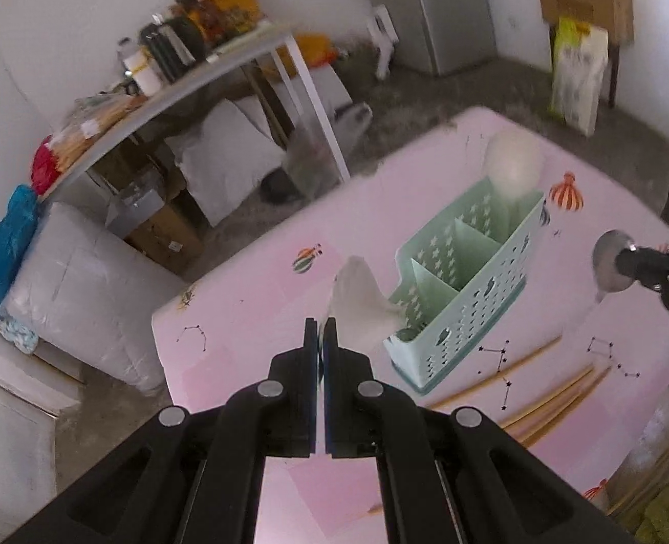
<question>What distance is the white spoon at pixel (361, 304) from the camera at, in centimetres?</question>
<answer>15.9 cm</answer>
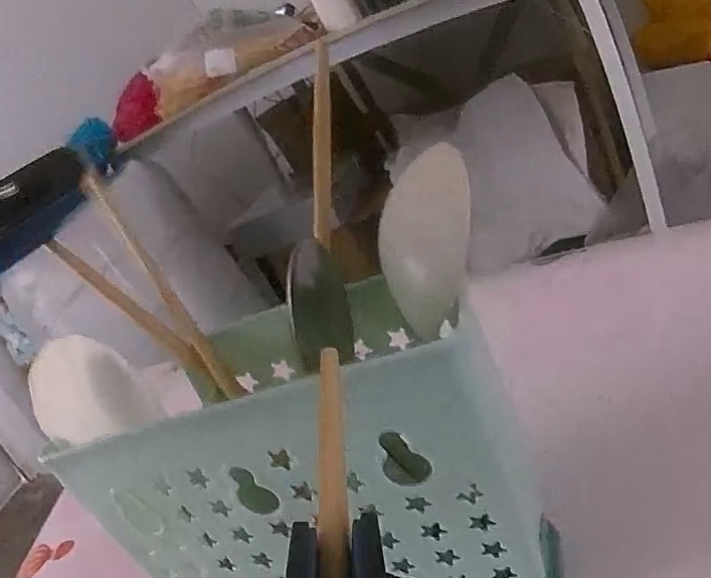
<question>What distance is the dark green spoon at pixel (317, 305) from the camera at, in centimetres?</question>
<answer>18.9 cm</answer>
